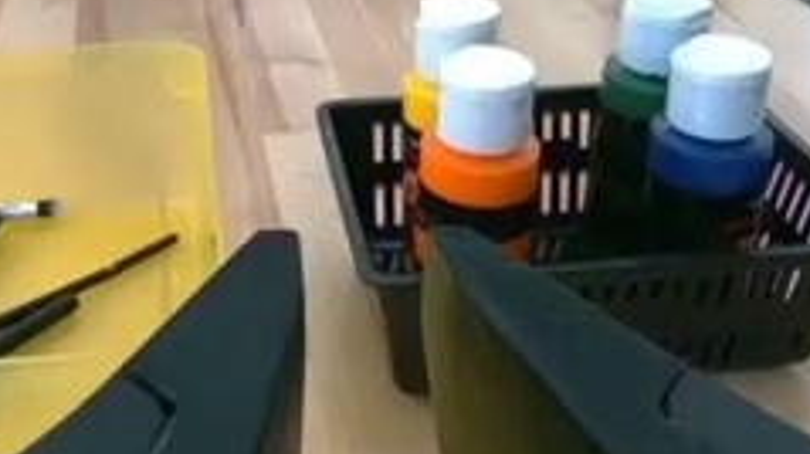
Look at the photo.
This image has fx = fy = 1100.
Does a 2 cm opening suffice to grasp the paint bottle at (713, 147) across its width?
No
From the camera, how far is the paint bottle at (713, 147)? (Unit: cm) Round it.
Around 31 cm.
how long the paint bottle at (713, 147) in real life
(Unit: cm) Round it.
around 6 cm
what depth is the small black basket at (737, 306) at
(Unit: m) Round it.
About 0.32 m from the camera.
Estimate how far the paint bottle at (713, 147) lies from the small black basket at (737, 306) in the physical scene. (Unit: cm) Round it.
5 cm or so.
